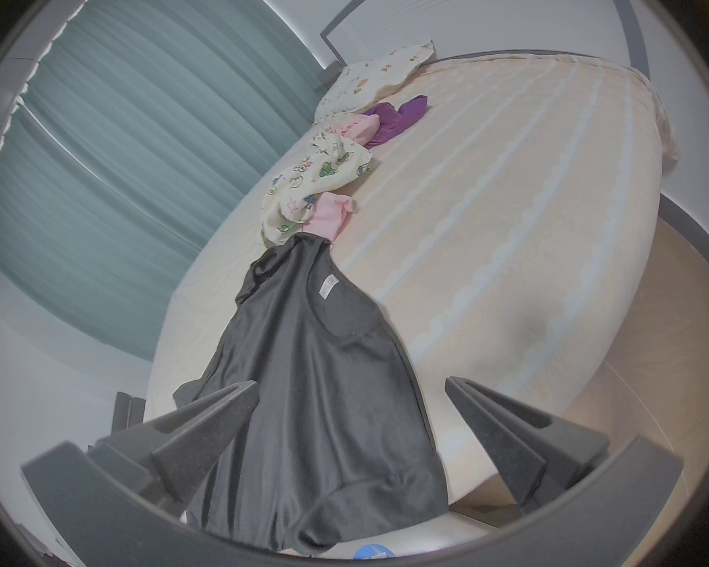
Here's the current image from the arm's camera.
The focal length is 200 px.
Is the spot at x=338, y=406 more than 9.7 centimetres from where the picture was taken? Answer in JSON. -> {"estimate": true}
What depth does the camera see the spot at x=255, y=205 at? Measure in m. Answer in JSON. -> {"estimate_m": 0.776}
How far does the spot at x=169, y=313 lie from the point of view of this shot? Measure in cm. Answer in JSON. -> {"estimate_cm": 98.5}
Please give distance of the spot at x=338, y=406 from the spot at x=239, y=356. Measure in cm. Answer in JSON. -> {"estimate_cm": 22.3}
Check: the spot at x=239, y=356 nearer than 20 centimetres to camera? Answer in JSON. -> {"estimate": false}
